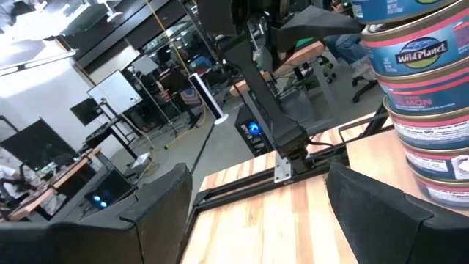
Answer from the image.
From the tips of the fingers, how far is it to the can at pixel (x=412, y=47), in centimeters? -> 16.3 cm
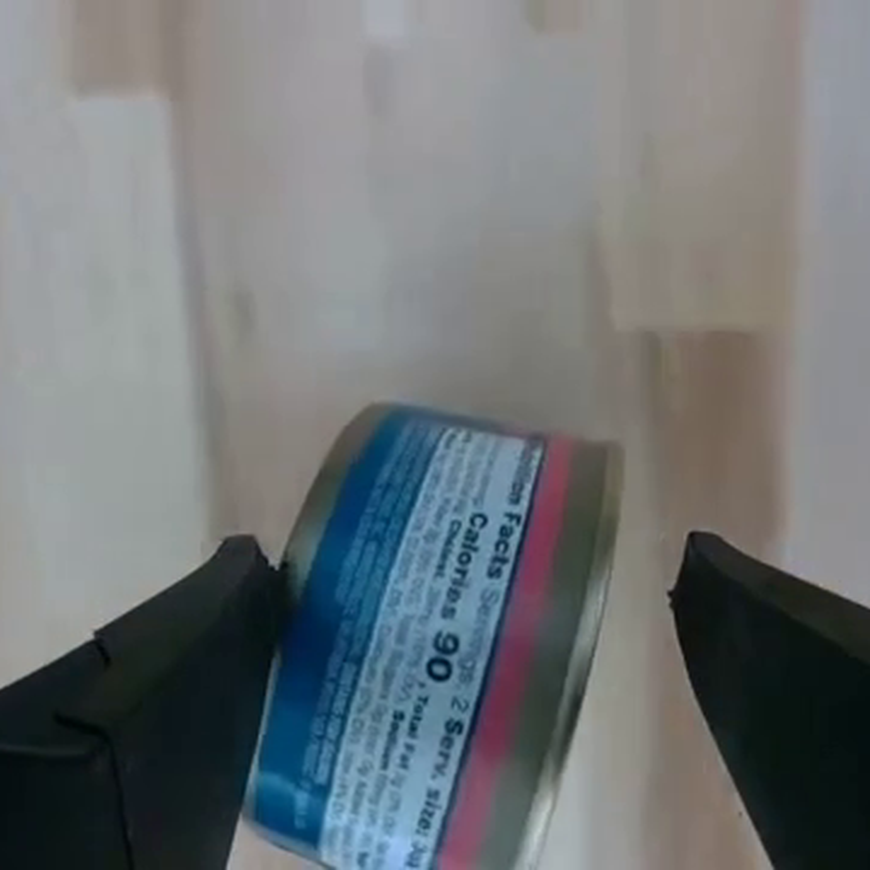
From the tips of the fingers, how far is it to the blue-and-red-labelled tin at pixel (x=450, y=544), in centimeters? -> 1.2 cm
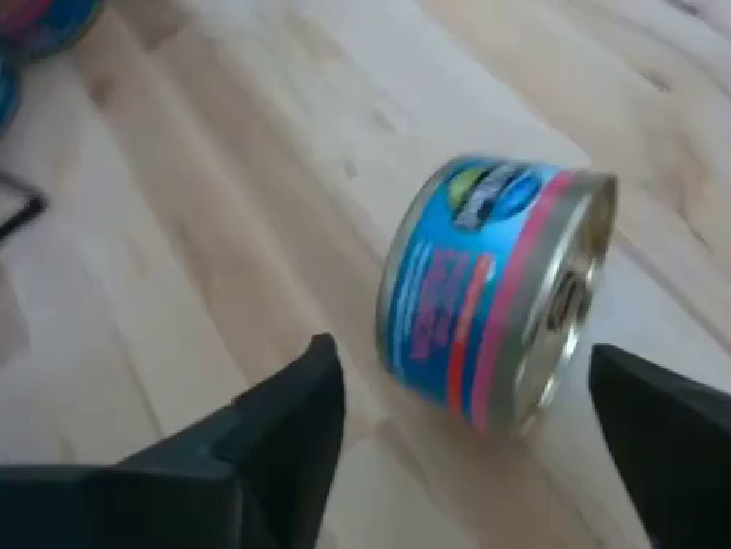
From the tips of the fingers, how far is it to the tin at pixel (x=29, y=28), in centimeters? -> 35.7 cm
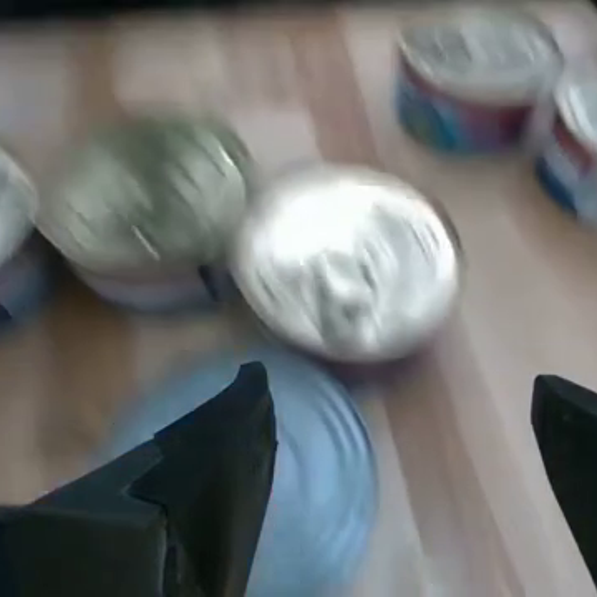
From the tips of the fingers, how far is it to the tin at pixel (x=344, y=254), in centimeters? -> 10.1 cm
